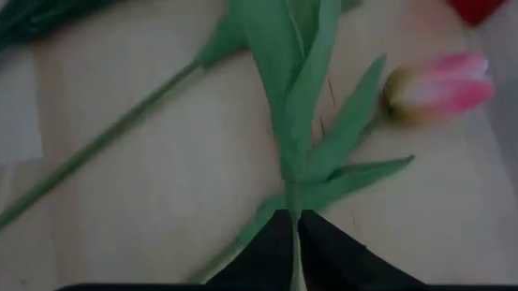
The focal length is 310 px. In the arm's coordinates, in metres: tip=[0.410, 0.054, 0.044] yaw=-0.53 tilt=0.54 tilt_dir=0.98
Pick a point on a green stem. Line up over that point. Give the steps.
Green stem: pixel (296, 178)
Spot straight below the gripper: (285, 222)
Offset right in the picture ≈ 0.006 m
Offset up in the picture ≈ 0.022 m
Picture right, in the arm's axes = (cos(yaw), sin(yaw)) = (cos(-0.53), sin(-0.53)) = (0.863, -0.506)
Picture up, in the arm's axes = (-sin(yaw), cos(yaw)) = (0.506, 0.863)
Move = offset right * picture right + offset up * picture up = 0.006 * (0.863, -0.506) + 0.022 * (0.506, 0.863) = (0.016, 0.016) m
New position = tip + move = (0.410, 0.054) + (0.016, 0.016) = (0.426, 0.070) m
Length of the move = sqrt(0.016^2 + 0.016^2) = 0.023 m
Lined up already (within 0.02 m)? 0.023 >= 0.02, so no
